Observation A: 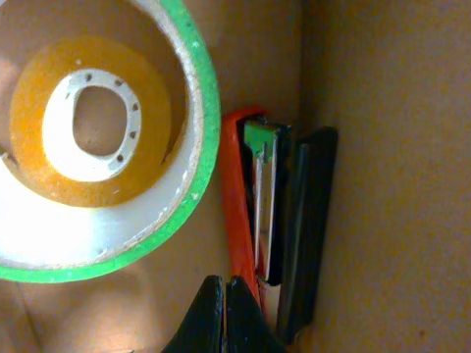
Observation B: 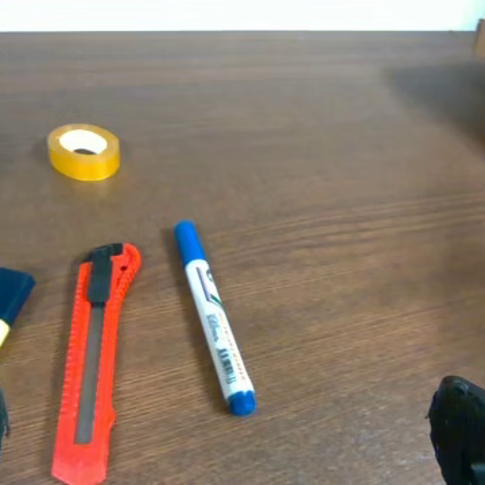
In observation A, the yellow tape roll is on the left.
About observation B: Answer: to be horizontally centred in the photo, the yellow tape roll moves right.
